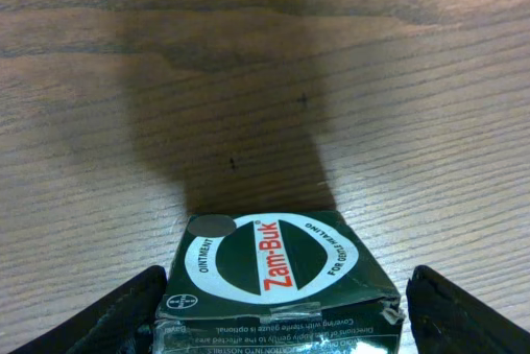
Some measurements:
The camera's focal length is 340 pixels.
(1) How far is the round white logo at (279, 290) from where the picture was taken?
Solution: 88 mm.
